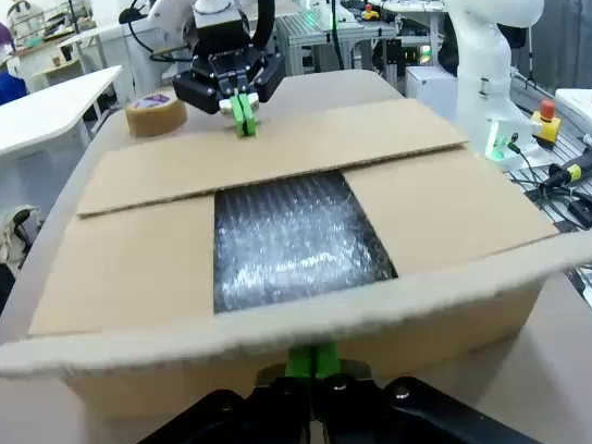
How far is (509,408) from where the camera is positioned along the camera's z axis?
0.777 ft

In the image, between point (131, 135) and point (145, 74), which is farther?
point (145, 74)

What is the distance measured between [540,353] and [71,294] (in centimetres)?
35.4

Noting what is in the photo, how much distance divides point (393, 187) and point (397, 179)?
0.012 metres

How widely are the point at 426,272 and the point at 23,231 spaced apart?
1.420 m

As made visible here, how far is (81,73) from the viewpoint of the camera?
128.94 inches

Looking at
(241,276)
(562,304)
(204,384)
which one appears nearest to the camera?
(204,384)

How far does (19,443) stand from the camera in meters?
0.231

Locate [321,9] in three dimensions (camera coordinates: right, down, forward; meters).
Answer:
(0.176, -1.347, 2.253)

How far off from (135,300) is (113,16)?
3.796 metres

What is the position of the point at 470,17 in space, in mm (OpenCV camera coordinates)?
(339, -389, 635)

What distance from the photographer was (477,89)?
680 millimetres

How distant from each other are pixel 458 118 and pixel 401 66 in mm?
1577

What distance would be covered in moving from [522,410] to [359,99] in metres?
0.589

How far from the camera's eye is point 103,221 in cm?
28.2

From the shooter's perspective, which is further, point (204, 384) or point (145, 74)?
point (145, 74)

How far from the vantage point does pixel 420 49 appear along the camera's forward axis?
2.506m

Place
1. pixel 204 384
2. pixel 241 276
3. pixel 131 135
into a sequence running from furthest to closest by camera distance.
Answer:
pixel 131 135 → pixel 241 276 → pixel 204 384

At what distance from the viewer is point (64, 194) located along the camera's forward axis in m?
0.532

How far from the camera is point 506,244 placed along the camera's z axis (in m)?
0.228

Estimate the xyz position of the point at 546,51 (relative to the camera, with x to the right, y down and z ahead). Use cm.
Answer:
(230.8, -154.5, 285.2)

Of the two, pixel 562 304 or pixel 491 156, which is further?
pixel 491 156

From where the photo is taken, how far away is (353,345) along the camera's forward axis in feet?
0.794
